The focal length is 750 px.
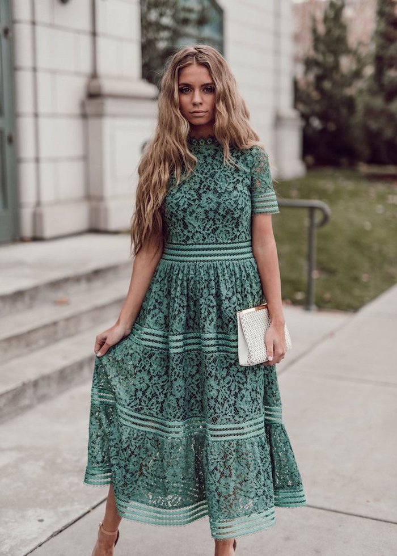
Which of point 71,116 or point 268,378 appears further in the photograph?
point 71,116

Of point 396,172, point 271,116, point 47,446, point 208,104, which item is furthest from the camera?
point 396,172

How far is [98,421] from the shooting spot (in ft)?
8.71

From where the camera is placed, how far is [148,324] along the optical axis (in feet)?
8.39

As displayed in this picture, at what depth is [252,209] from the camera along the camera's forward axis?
255cm

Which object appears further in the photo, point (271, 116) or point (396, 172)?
point (396, 172)

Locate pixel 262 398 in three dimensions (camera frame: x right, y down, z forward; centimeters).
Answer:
(22, 42, 259)

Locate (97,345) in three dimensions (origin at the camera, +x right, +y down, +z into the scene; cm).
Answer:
(-36, 24, 264)

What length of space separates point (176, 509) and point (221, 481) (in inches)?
8.4

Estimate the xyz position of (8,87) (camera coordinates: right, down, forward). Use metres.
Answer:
(-1.80, -1.81, 7.09)

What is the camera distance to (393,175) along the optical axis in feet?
56.2

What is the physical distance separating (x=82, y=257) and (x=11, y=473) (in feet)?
10.6

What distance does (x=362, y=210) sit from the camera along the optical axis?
11.5 m

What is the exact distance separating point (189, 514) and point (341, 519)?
94 cm

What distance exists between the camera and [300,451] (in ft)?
12.9

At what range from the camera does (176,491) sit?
8.41 feet

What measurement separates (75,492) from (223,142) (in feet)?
6.14

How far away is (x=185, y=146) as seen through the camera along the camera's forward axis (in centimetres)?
249

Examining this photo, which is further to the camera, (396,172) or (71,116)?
(396,172)

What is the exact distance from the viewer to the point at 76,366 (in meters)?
4.87

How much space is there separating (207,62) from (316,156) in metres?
18.7

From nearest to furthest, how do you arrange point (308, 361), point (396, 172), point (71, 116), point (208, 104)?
point (208, 104) → point (308, 361) → point (71, 116) → point (396, 172)

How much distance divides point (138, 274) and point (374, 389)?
108 inches
